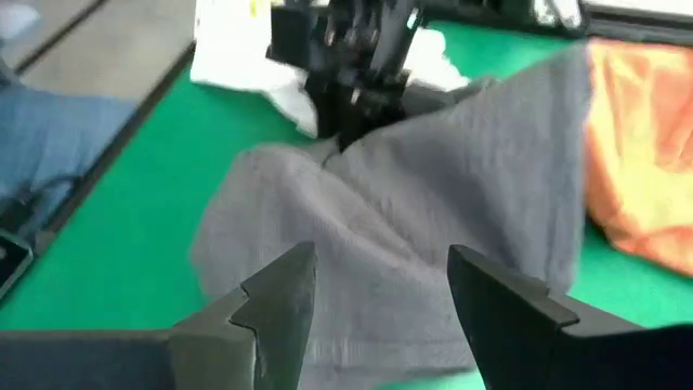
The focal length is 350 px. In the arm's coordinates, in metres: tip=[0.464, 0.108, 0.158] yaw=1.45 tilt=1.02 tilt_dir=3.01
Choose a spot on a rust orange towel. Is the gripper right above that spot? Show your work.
Rust orange towel: pixel (639, 140)
Going straight down, the gripper lands at: (364, 357)
Offset right in the picture ~ 0.219 m
Offset up in the picture ~ 0.153 m
Picture right, in the arm's axes = (cos(yaw), sin(yaw)) = (cos(1.45), sin(1.45)) = (0.121, 0.993)
Picture up, in the arm's axes = (-sin(yaw), cos(yaw)) = (-0.993, 0.121)
Move = offset right * picture right + offset up * picture up = 0.219 * (0.121, 0.993) + 0.153 * (-0.993, 0.121) = (-0.125, 0.236) m
Goal = tip + move = (0.464, 0.108) + (-0.125, 0.236) = (0.339, 0.344) m
Length of the move = sqrt((-0.125)**2 + 0.236**2) = 0.267 m
Lined up (within 0.02 m)? 0.267 >= 0.02, so no
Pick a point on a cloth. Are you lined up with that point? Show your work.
Cloth: pixel (470, 167)
Going straight down, the gripper lands at: (364, 357)
Offset right in the picture ~ 0.061 m
Offset up in the picture ~ 0.088 m
Picture right, in the arm's axes = (cos(yaw), sin(yaw)) = (cos(1.45), sin(1.45)) = (0.121, 0.993)
Picture up, in the arm's axes = (-sin(yaw), cos(yaw)) = (-0.993, 0.121)
Move = offset right * picture right + offset up * picture up = 0.061 * (0.121, 0.993) + 0.088 * (-0.993, 0.121) = (-0.080, 0.071) m
Goal = tip + move = (0.464, 0.108) + (-0.080, 0.071) = (0.384, 0.179) m
Length of the move = sqrt((-0.080)**2 + 0.071**2) = 0.107 m
Lined up (within 0.02 m)? 0.107 >= 0.02, so no
